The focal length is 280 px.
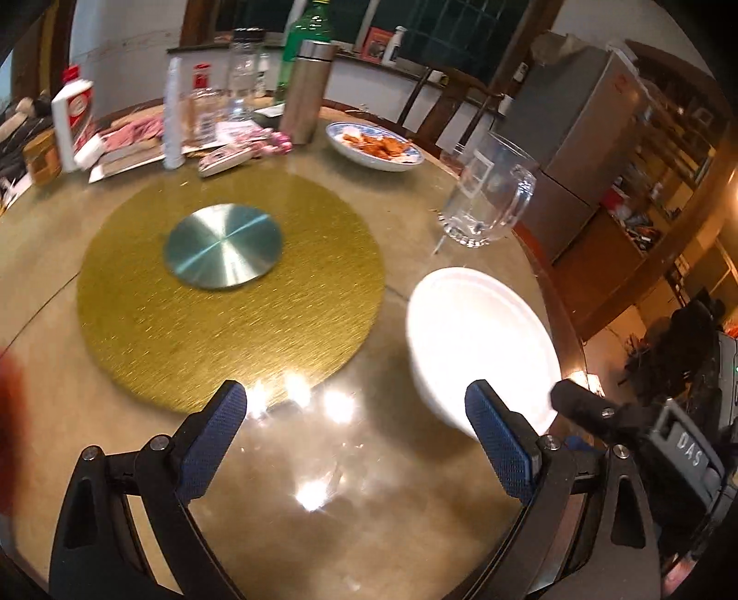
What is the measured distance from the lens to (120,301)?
0.190 m

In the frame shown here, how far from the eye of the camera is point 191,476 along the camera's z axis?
6.3 centimetres

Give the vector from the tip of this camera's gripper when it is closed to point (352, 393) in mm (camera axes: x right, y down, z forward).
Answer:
(-2, 43, 104)

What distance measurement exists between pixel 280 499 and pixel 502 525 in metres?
0.211

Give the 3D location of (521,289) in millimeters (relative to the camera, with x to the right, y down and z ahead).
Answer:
(273, -22, 411)

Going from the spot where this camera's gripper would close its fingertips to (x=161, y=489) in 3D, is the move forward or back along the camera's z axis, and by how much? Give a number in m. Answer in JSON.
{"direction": "back", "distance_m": 0.082}

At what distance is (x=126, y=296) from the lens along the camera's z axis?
19.5 centimetres

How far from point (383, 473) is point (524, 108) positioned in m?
1.814

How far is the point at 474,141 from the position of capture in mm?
1486

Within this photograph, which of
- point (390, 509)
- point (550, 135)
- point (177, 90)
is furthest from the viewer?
point (550, 135)

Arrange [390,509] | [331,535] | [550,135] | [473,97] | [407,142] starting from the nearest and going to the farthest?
[331,535]
[390,509]
[407,142]
[550,135]
[473,97]

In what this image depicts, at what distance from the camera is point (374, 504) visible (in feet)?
0.598

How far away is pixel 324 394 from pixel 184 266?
0.565 feet

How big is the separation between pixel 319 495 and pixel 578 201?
1.703 meters

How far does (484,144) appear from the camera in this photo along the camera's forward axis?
284 millimetres

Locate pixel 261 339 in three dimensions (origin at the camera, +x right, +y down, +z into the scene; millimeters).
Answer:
(-75, 29, 219)

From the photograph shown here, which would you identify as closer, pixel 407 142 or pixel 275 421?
pixel 275 421

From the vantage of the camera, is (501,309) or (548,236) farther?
(548,236)

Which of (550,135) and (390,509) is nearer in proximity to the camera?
(390,509)

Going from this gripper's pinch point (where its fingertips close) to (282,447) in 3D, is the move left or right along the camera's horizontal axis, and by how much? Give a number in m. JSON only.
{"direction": "left", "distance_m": 0.055}

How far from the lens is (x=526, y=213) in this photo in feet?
4.038

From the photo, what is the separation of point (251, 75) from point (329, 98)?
111.4cm

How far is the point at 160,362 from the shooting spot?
17.8 centimetres

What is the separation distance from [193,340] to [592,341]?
2153mm

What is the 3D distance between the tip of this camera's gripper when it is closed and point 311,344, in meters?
0.105

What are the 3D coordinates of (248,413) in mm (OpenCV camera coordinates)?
(-83, 86, 199)

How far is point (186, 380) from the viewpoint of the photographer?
17.9 centimetres
